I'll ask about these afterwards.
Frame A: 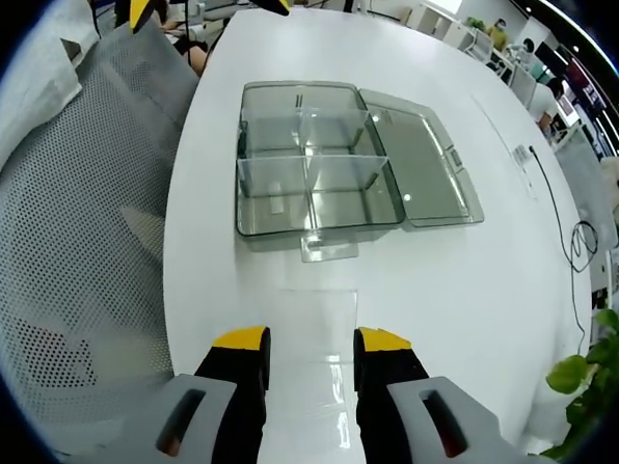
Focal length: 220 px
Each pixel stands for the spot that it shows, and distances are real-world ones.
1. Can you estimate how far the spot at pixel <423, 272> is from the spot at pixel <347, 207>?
Approximately 96 mm.
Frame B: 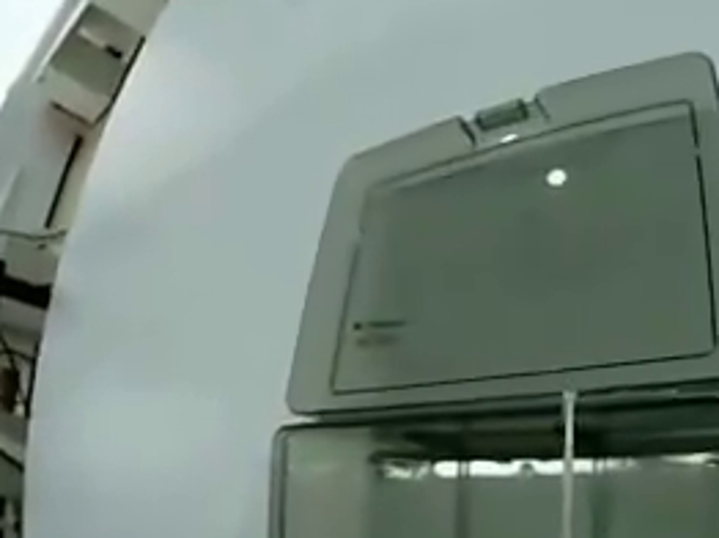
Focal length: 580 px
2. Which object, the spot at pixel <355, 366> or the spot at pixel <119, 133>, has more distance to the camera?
It would be the spot at pixel <119, 133>.
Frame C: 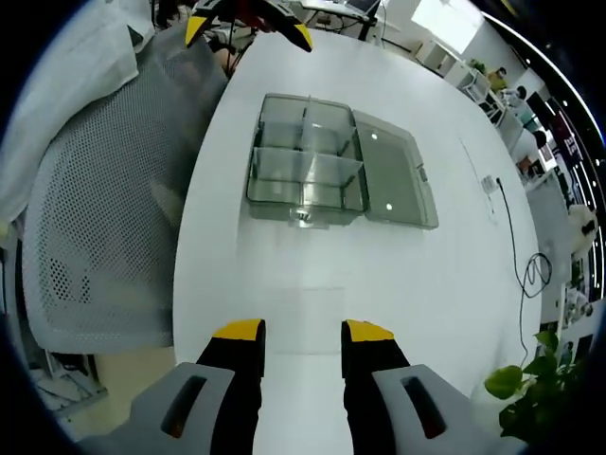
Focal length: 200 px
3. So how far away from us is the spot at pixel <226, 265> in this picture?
It's roughly 194 mm from the lens.
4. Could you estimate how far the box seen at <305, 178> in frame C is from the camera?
Roughly 232 mm from the viewpoint.
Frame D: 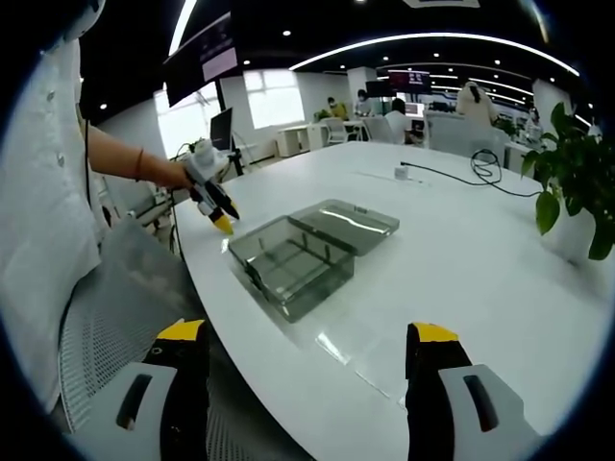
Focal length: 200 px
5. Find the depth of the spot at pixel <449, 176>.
It's about 543 mm away.
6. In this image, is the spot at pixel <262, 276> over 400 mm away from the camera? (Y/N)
N
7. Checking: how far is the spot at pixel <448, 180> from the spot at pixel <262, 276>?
Best guess: 609 mm.
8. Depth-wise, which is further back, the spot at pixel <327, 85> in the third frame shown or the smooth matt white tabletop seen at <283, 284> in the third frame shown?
The spot at pixel <327, 85> in the third frame shown is further away.
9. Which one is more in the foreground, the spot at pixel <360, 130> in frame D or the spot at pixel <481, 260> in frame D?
The spot at pixel <481, 260> in frame D is closest.
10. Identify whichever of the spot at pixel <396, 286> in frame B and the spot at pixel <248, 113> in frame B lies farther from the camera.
The spot at pixel <248, 113> in frame B, it's more distant.
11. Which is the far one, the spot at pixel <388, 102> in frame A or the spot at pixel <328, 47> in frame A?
the spot at pixel <328, 47> in frame A
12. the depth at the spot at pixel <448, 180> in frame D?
Maybe 521 mm.
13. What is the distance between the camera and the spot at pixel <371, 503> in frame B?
The camera is 226 mm from the spot at pixel <371, 503> in frame B.
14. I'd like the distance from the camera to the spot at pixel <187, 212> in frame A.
Looks like 179 mm.
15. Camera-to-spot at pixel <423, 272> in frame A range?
Close to 186 mm.
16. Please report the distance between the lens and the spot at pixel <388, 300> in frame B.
223 mm, roughly.
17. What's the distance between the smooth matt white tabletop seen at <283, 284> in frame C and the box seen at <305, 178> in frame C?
I'd say 124 mm.
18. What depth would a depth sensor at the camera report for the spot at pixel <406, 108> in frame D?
That's 2141 mm.
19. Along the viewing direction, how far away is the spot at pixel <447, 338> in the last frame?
Close to 77 mm.
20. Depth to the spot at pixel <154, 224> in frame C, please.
Its depth is about 174 mm.
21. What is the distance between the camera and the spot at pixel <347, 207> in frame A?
The depth is 197 mm.
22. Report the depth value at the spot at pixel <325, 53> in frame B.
About 401 mm.
